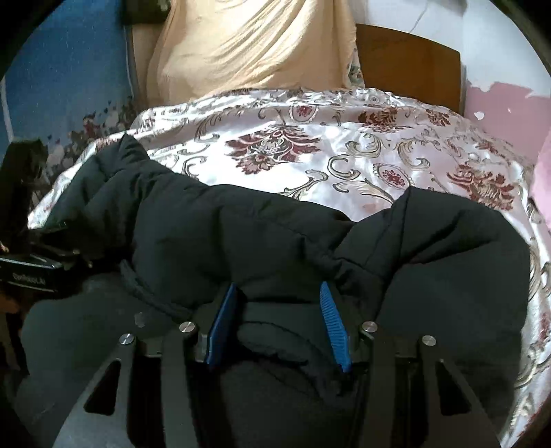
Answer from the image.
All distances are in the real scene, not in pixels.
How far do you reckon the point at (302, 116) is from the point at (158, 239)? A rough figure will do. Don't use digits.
Four hundred seven millimetres
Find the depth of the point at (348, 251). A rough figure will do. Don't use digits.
One hundred twenty-one millimetres
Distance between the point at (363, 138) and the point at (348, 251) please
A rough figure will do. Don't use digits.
Two hundred eighty-seven millimetres
